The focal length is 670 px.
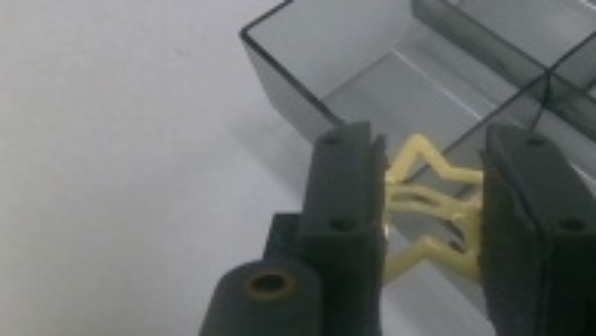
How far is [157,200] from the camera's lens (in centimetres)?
21.9

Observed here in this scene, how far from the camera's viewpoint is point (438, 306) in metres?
0.17

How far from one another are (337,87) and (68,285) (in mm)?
104

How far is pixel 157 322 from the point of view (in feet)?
0.64

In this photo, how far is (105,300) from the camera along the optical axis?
0.20 meters

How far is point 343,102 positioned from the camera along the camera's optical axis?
222 millimetres

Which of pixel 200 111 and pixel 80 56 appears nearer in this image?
pixel 200 111

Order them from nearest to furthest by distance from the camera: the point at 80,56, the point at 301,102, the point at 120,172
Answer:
the point at 301,102 → the point at 120,172 → the point at 80,56

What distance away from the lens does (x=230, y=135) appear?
22.7cm

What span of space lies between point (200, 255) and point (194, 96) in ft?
0.21

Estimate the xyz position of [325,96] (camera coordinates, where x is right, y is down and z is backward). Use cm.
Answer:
(1.0, -2.4, -22.5)

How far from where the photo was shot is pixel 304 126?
191 millimetres

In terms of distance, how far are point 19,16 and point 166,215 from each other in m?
0.14

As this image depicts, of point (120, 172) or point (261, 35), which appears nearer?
point (261, 35)

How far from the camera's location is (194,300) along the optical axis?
0.20 meters

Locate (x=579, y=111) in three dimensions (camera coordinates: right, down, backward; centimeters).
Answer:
(7.9, -1.6, -17.9)

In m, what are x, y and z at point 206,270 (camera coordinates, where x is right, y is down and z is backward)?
(-0.026, 0.030, -0.200)

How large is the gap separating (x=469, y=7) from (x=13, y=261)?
0.17 m

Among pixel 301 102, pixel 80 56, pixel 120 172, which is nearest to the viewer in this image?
pixel 301 102

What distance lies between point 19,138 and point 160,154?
5.8cm

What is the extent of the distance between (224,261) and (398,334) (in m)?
0.06

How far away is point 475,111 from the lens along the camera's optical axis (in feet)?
0.68
